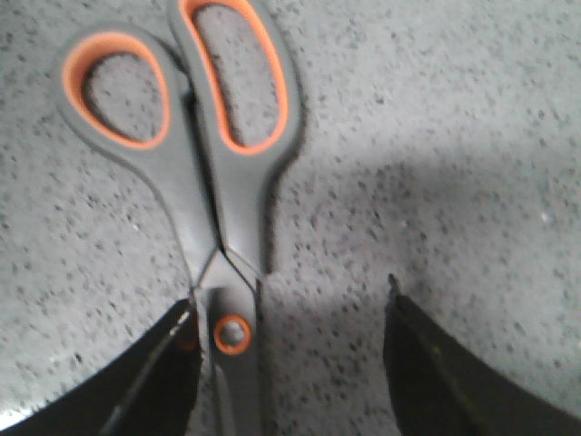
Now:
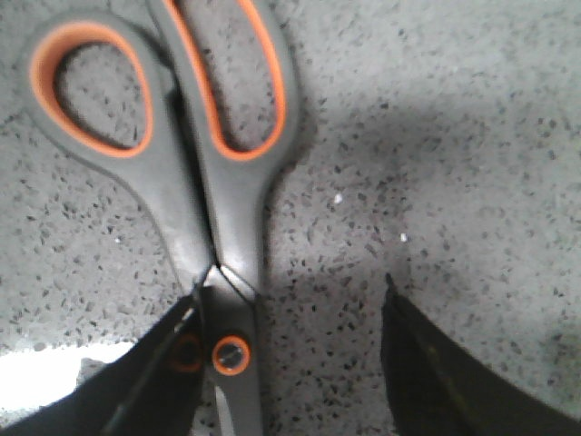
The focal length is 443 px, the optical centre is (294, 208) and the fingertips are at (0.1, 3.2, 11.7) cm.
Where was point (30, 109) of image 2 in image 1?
[61, 106]
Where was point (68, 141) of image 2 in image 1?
[93, 134]
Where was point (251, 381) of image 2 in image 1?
[251, 359]
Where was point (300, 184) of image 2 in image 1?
[303, 174]
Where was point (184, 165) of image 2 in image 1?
[195, 158]
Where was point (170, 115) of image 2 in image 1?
[184, 113]
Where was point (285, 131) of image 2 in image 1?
[287, 125]
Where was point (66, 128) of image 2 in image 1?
[92, 123]
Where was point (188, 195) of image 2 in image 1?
[197, 185]
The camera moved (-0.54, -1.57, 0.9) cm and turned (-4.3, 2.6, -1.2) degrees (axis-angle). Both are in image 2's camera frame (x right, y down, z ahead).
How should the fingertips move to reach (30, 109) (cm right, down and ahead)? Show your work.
In image 1: (61, 106)
Lens distortion: small
Without the rotation = (61, 106) rotated by (4.3, -2.6, 1.2) degrees = (32, 62)
Disparity in y = 62 - 109 = -47 px
Pixels from centre = 62 - 208 = -146 px
Depth = (focal length * move down - pixels from centre * move ahead) / disparity = (443 * (-1.57) - (-146) * 0.9) / (-47) = (-695.51 - (-131.4)) / (-47) = -564.11 / (-47) = 12.0 cm
Right of the camera = (x - centre x) * depth / focal length = (30 - 294) * 12.0 / 443 = -7.2 cm
Down from the camera = (y - centre y) * depth / focal length = (109 - 208) * 12.0 / 443 = -2.7 cm
Offset = (right, down, depth) - fingertips = (-7.2, -2.7, 12.0) - (0.1, 3.2, 11.7) = (-7.3, -5.9, 0.3) cm
Between the fingers? no
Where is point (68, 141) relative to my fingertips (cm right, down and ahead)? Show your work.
In image 1: (93, 134)
Lens distortion: small
Without the rotation = (93, 134) rotated by (4.3, -2.6, 1.2) degrees = (67, 93)
Disparity in y = 93 - 141 = -48 px
Pixels from centre = 93 - 208 = -115 px
Depth = (focal length * move down - pixels from centre * move ahead) / disparity = (443 * (-1.57) - (-115) * 0.9) / (-48) = (-695.51 - (-103.5)) / (-48) = -592.01 / (-48) = 12.3 cm
Right of the camera = (x - centre x) * depth / focal length = (68 - 294) * 12.3 / 443 = -6.3 cm
Down from the camera = (y - centre y) * depth / focal length = (141 - 208) * 12.3 / 443 = -1.9 cm
Offset = (right, down, depth) - fingertips = (-6.3, -1.9, 12.3) - (0.1, 3.2, 11.7) = (-6.4, -5.1, 0.6) cm
Between the fingers? no
